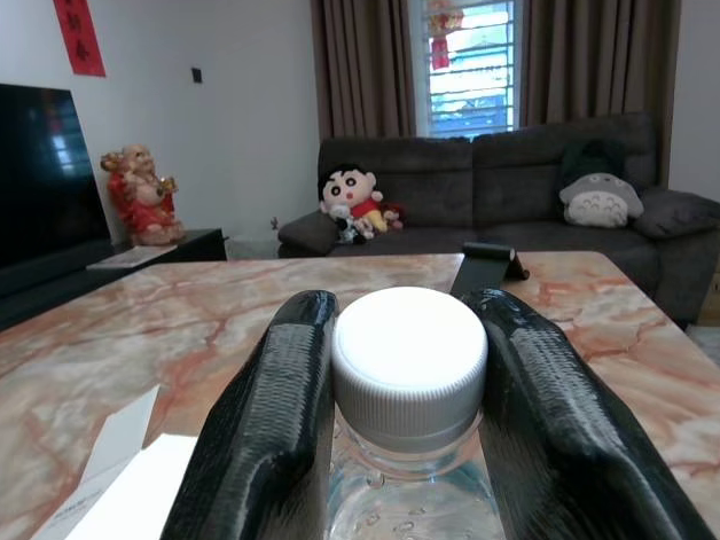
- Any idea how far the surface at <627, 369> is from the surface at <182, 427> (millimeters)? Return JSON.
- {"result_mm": 392}
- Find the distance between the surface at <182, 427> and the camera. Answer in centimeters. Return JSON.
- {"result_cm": 39.9}
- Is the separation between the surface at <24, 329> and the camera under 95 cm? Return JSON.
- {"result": true}
